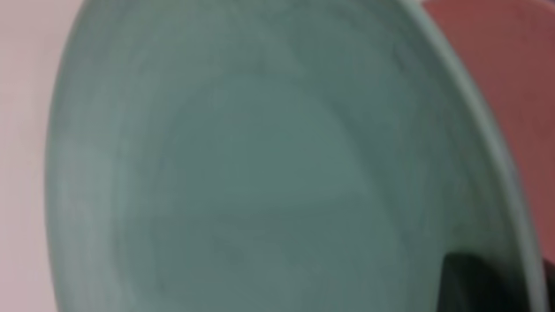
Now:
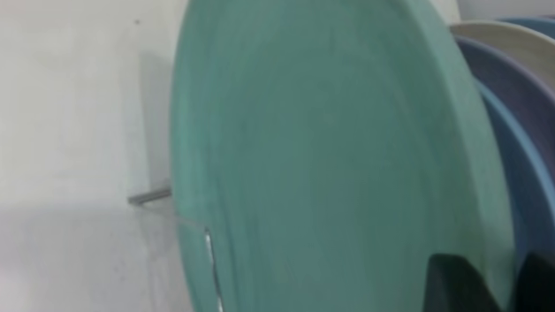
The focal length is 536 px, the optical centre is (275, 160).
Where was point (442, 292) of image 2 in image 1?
on the gripper
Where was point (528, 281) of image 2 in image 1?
on the gripper
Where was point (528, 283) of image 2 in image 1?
on the gripper
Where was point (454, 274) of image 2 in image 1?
on the gripper
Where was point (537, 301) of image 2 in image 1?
on the gripper
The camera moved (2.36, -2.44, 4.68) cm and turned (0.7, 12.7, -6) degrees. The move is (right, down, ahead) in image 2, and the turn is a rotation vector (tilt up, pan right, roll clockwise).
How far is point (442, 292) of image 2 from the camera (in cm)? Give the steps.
In image 1: it moves with the camera, so can't triangulate
Estimated depth ≈ 11.0 cm
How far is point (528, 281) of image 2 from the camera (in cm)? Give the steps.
In image 1: it moves with the camera, so can't triangulate
Estimated depth ≈ 12.1 cm
